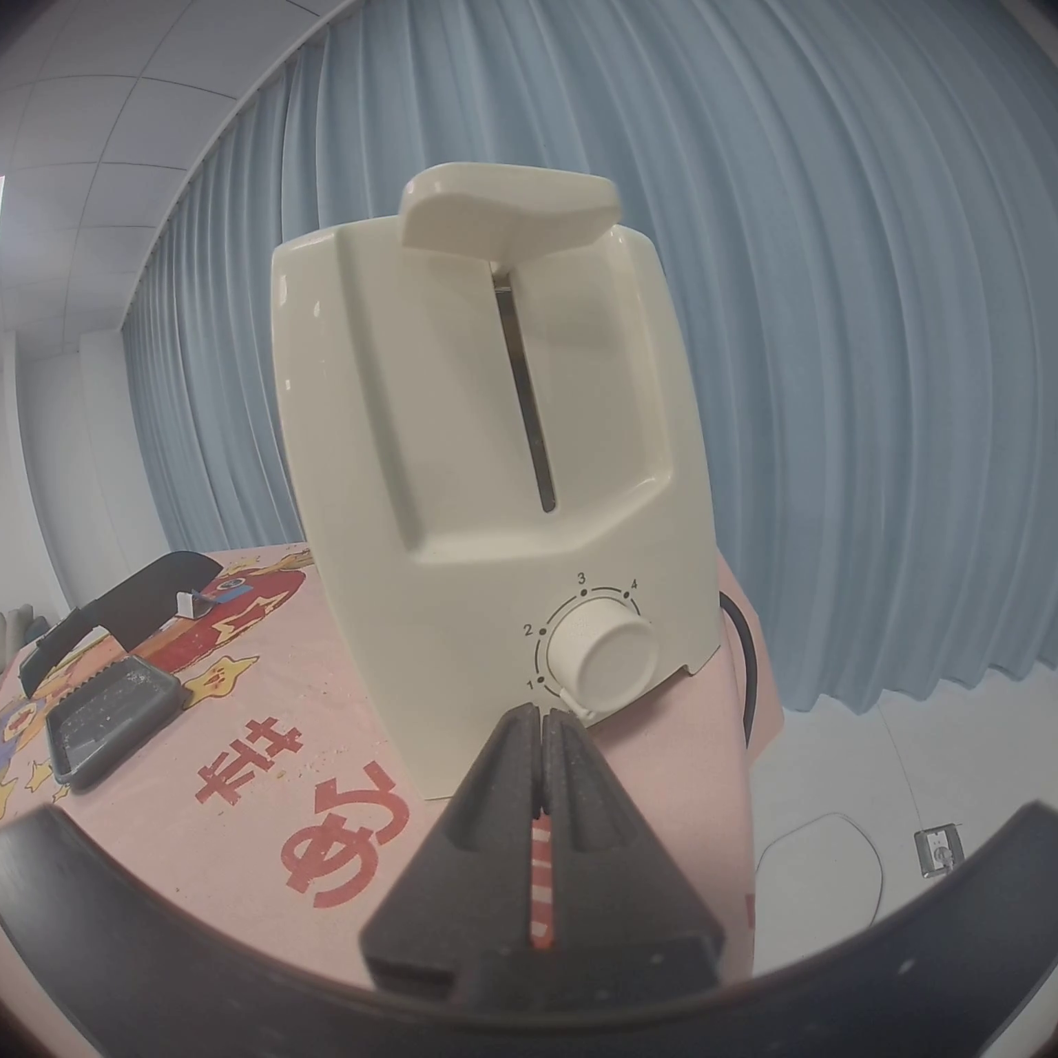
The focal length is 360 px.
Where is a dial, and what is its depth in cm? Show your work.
Location: (602, 651)
Opposite edges: (554, 678), (653, 629)
Span in the image = sqrt((653 - 554)^2 + (678 - 629)^2) = 110 px
Actual span ≈ 3.0 cm
Depth = focal length * actual span / span in the image = 360 * 3.0 / 110 = 9.8 cm
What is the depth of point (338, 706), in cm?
14.4
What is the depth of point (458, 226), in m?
0.064
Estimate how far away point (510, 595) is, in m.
0.088
